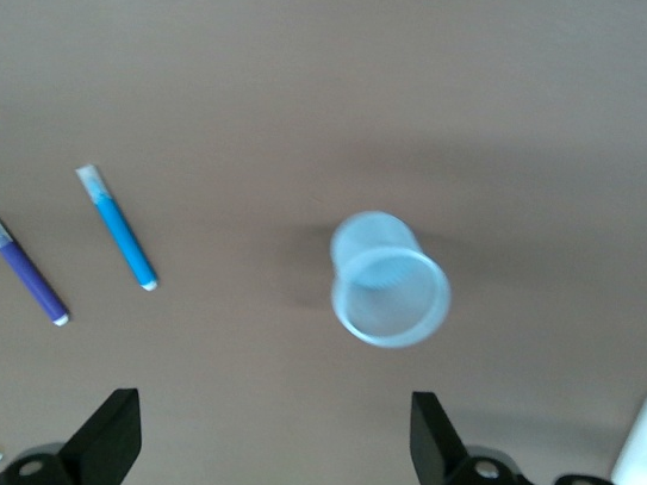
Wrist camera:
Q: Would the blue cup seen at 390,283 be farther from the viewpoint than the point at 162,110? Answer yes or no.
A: Yes.
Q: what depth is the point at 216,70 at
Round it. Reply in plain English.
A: Estimated at 0.39 m.
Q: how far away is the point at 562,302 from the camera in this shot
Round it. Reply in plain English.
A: 0.50 m from the camera.
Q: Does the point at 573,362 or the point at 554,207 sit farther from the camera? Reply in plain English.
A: My answer is the point at 573,362.
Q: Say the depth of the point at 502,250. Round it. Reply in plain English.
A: It's 0.47 m away.
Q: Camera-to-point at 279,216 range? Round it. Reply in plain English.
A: Estimated at 0.45 m.
